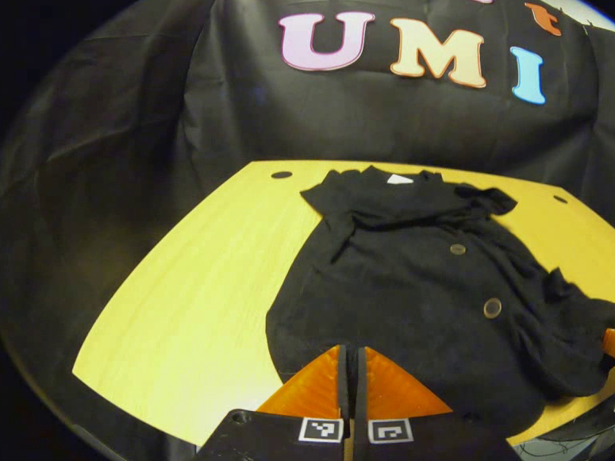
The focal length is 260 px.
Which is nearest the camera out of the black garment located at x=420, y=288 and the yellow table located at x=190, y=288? black garment
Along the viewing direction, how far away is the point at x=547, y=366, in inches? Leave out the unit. 4.4
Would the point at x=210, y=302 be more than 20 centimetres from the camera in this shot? yes
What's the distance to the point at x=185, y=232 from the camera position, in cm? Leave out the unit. 39.0
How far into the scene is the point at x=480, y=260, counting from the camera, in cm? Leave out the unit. 24.8
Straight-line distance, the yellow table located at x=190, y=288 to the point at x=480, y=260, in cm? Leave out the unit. 35.5
